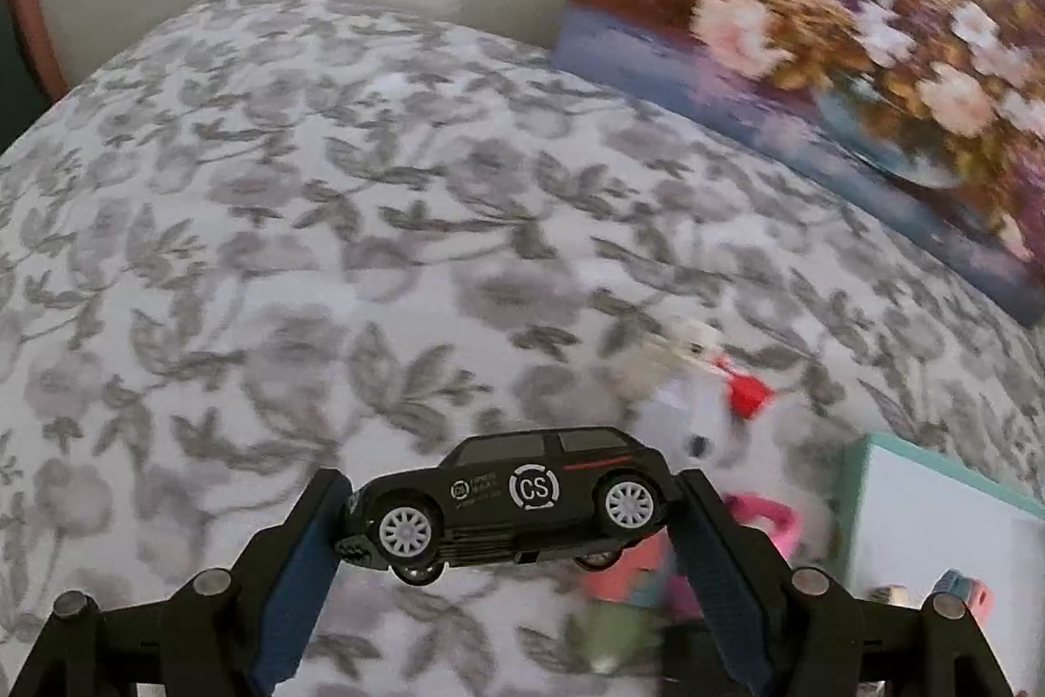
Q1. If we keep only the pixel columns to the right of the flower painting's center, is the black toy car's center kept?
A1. no

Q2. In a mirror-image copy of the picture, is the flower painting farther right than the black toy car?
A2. no

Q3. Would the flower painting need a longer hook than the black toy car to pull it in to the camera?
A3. yes

